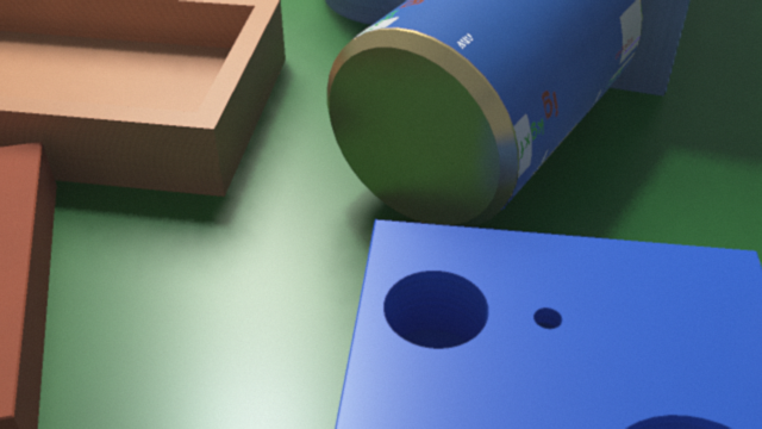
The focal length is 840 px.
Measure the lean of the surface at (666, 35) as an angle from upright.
0°.

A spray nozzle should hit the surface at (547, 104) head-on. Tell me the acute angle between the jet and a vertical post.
70°.

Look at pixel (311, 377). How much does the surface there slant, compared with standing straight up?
90°.

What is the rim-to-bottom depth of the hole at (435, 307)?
25 mm.

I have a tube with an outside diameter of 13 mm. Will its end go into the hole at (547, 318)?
No.

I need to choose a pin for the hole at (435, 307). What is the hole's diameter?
28 mm.

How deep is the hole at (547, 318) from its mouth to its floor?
6 mm.

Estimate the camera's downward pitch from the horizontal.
41°.

